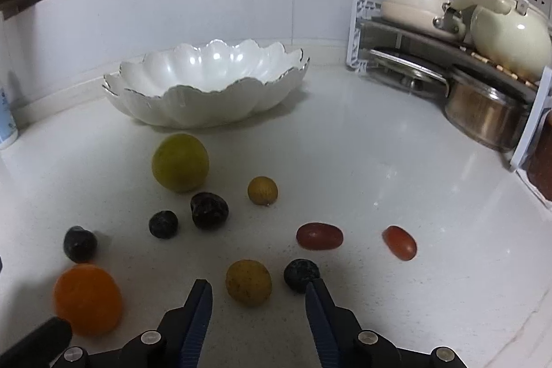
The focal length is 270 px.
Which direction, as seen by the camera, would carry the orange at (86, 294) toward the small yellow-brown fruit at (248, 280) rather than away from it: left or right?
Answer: right
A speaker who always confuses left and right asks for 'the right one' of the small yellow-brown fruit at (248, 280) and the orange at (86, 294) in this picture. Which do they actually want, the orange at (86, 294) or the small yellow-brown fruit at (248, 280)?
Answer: the orange
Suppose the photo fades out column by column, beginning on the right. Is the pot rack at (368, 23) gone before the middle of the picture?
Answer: yes
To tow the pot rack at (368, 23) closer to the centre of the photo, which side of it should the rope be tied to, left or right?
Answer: left
